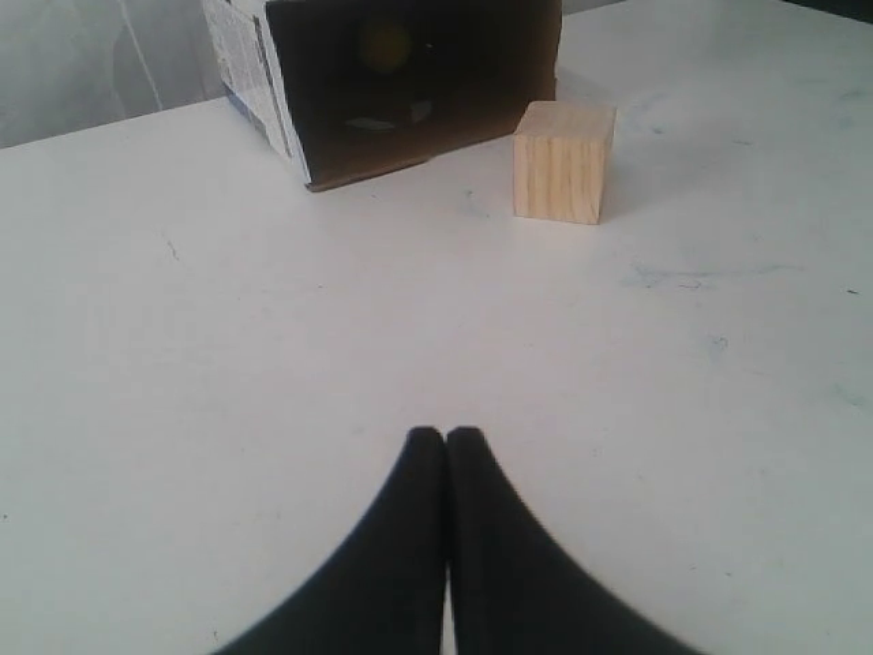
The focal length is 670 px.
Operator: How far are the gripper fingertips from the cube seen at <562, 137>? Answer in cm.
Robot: 34.9
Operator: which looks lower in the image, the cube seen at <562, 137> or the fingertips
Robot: the fingertips
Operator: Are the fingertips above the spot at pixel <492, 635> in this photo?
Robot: yes
